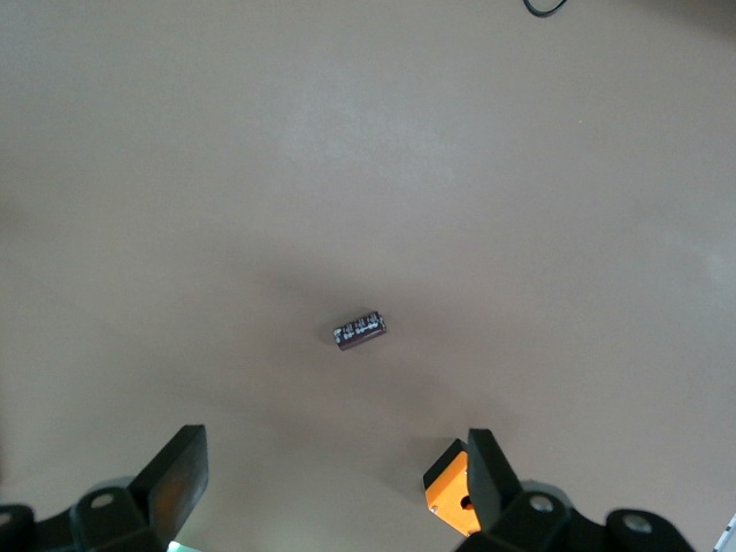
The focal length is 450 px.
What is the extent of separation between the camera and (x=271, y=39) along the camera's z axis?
20.15 inches

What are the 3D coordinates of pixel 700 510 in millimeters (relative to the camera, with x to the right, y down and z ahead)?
(464, 327, 622)

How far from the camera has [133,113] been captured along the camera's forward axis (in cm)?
52.5

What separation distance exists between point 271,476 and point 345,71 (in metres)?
0.53

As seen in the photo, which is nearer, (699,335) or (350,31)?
(350,31)

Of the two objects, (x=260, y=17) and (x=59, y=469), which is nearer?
(x=260, y=17)

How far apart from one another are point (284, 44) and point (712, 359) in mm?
673

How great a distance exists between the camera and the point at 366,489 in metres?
0.61

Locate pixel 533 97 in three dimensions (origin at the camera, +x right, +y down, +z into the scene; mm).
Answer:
(192, -214, 525)

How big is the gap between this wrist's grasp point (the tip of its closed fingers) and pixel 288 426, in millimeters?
465

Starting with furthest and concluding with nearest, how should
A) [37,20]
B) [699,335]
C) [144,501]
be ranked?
[699,335]
[37,20]
[144,501]

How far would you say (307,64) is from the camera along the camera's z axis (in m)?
0.52

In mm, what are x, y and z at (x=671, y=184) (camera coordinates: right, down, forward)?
(370, -115, 543)

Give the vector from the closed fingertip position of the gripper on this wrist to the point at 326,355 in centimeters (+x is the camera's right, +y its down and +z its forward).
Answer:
(-4.8, 4.2, 41.5)

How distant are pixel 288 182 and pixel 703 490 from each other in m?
0.70

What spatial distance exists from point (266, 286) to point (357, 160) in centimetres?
19.4

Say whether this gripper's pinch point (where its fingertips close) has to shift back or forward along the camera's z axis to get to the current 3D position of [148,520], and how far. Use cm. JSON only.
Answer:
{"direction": "back", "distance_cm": 5.1}

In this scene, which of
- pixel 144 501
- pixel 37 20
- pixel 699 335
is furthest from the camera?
pixel 699 335

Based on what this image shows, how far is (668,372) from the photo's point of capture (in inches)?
23.07

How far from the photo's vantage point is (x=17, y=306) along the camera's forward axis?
0.57 meters

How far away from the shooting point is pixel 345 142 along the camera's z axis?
1.747ft

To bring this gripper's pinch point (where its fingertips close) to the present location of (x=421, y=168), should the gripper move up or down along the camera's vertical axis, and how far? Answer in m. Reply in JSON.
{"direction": "up", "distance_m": 0.192}

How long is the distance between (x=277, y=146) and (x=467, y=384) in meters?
0.39

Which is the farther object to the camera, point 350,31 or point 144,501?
point 350,31

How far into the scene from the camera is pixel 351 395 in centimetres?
58.9

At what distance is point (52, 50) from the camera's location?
1.682 feet

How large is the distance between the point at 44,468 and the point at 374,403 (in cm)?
46.3
